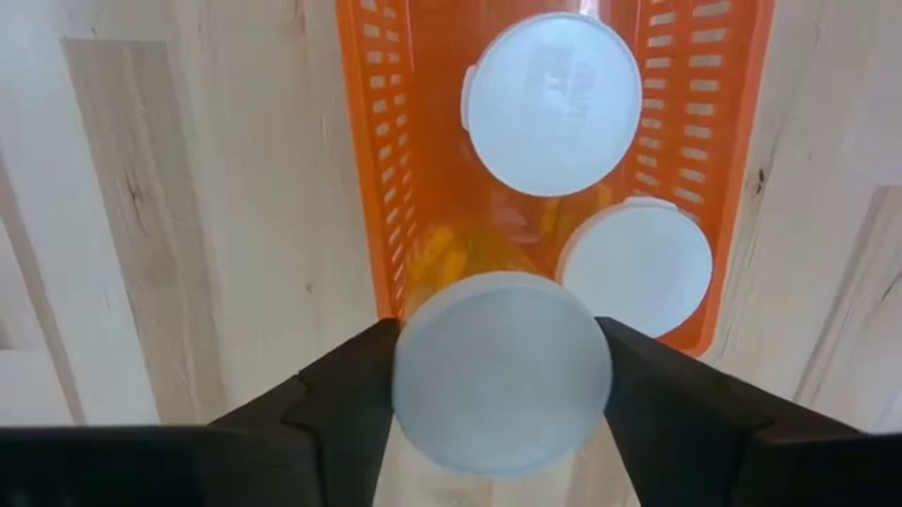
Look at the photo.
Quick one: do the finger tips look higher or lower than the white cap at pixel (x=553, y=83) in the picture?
The finger tips are lower in the picture.

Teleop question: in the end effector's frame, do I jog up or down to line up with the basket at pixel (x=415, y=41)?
Shift up.

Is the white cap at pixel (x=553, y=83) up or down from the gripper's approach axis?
Shift up.

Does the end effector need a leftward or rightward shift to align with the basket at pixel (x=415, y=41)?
Left for the basket at pixel (x=415, y=41).

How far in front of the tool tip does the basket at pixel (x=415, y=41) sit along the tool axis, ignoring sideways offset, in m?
Something like 0.093 m.

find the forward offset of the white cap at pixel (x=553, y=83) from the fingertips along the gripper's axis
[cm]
2.5 cm in the pointing direction.

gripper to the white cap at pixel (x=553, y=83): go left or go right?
Right, I think.

